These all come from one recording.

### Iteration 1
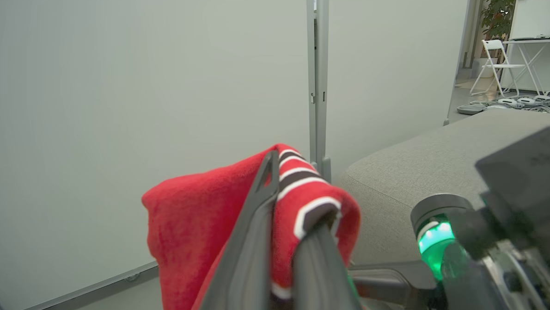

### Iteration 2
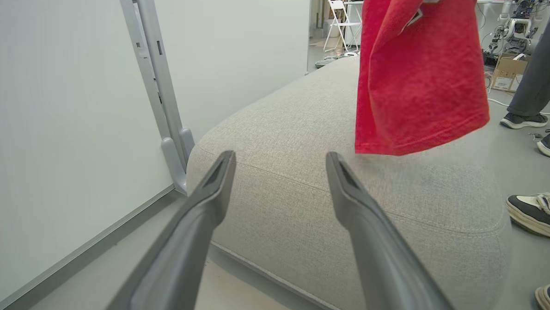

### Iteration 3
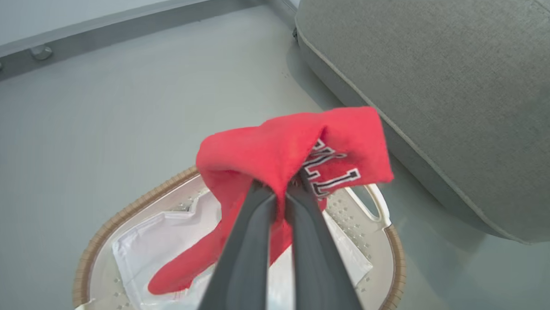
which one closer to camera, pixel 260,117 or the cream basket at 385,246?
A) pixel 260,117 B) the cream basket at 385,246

B)

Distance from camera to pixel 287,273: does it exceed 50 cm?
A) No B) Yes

A)

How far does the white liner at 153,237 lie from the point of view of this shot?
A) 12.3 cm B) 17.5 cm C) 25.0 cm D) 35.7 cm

C)

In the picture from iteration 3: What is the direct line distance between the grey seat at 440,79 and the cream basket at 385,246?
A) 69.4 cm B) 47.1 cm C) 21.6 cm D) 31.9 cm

C)

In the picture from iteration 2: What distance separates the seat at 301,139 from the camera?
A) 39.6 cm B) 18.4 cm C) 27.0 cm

A)

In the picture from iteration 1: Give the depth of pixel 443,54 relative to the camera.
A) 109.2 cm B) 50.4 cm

A)

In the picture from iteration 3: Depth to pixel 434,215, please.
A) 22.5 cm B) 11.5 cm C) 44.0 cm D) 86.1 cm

C)

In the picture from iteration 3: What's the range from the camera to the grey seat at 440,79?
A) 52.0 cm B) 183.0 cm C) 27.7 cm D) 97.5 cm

C)

